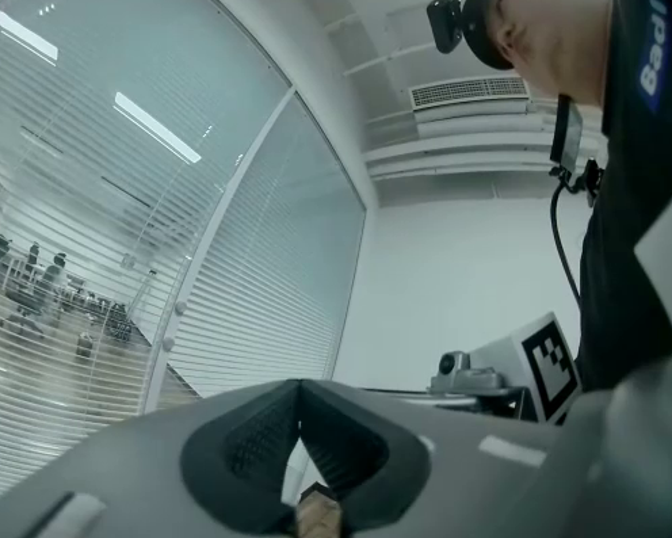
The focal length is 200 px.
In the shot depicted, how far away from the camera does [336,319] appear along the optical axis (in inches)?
44.85

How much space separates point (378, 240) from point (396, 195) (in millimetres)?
500

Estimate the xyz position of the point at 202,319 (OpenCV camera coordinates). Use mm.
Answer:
(-367, 138, 481)

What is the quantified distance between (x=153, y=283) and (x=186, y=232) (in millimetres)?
162

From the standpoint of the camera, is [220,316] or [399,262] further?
[399,262]

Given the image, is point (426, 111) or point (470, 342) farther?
point (426, 111)

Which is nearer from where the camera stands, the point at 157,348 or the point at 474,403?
the point at 474,403

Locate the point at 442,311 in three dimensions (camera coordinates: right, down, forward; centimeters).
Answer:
(62.0, 23.4, 113.3)

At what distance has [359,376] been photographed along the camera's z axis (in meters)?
1.06

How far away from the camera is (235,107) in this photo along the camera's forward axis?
1.840ft

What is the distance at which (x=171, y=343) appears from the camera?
0.39 meters

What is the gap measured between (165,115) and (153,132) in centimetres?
6.6

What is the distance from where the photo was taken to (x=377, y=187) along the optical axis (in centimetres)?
174.7

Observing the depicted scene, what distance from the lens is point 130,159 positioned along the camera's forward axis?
1.017ft

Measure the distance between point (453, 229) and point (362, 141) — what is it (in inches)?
36.85

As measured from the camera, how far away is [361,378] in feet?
3.44

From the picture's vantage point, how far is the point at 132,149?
308 millimetres
